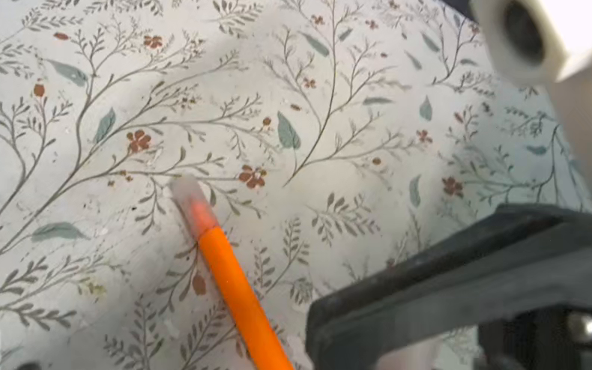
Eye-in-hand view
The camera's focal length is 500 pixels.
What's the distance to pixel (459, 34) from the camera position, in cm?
Somewhere near 54.2 centimeters.
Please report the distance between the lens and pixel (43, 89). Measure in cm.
Depth: 30.2 centimeters.
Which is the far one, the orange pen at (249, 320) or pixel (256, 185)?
Pixel (256, 185) sits farther back.
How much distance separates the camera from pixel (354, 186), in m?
I'd estimate 0.361 meters.
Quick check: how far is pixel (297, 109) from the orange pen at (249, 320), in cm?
roughly 16.5 centimeters
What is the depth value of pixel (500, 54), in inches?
Roughly 6.3 inches.
